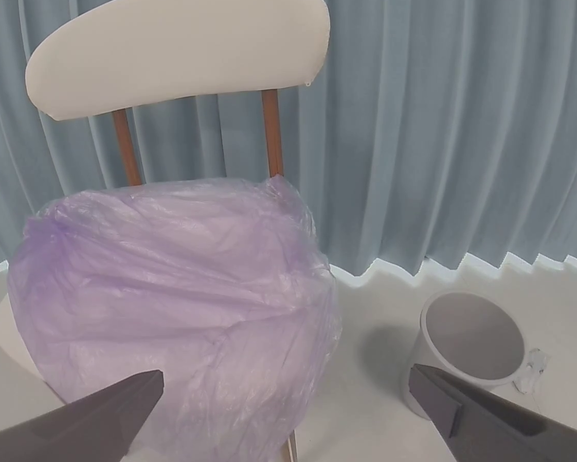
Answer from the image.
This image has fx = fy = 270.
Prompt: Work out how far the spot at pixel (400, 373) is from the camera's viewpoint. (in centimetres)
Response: Approximately 59.8 centimetres.

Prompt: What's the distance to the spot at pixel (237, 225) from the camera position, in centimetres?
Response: The depth is 34.2 centimetres.

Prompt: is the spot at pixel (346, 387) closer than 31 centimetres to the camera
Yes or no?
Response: no

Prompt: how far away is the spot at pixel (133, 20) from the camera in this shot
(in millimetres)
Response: Approximately 286 millimetres.

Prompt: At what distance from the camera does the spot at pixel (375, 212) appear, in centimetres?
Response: About 77.1 centimetres.

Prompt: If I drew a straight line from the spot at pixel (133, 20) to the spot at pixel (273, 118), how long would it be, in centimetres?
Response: Approximately 27.8 centimetres.

